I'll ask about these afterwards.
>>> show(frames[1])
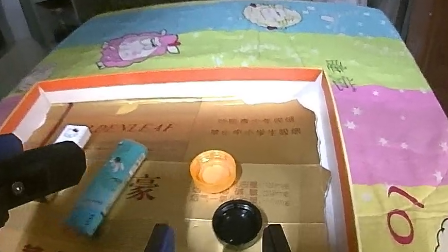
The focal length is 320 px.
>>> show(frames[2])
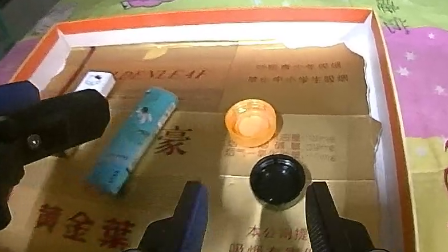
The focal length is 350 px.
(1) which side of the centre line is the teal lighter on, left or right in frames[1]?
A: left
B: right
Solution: A
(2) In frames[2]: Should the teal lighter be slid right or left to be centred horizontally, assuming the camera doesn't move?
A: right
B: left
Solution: A
